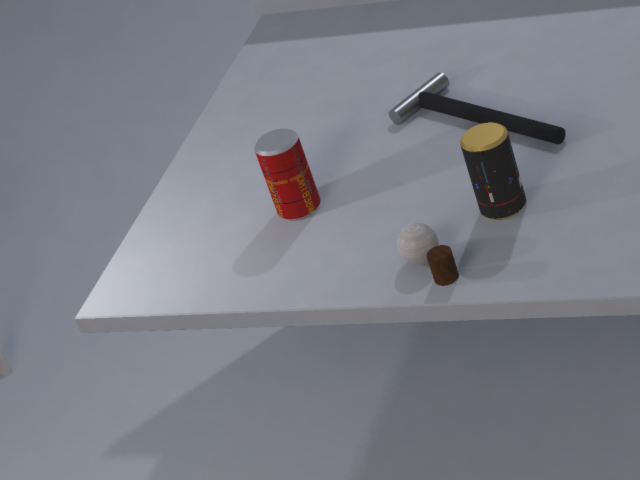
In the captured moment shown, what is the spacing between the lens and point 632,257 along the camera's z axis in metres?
2.501

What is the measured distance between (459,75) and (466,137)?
1.339 feet

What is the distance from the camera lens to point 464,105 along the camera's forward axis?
2.883 meters

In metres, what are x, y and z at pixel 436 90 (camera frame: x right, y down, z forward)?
(0.178, -0.229, 2.965)

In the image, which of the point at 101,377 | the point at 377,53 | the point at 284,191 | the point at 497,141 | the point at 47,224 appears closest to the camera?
the point at 497,141

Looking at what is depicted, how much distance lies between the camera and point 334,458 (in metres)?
3.306

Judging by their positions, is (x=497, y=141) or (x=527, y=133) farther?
(x=527, y=133)

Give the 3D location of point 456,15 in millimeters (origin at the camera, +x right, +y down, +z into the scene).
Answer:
(224, -368, 3174)

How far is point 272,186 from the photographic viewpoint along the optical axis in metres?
2.779

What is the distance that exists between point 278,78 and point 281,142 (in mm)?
439

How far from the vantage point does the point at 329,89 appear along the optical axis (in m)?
3.095

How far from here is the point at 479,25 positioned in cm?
312.4

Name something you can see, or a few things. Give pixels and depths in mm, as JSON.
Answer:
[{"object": "cylinder", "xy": [442, 265], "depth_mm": 2551}, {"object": "can", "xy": [287, 174], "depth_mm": 2759}]

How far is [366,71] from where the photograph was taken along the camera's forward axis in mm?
3108

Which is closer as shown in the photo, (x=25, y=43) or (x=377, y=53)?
(x=377, y=53)

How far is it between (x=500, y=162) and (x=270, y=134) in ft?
1.192

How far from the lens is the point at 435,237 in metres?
2.603

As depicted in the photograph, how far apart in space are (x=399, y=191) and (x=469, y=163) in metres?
0.197
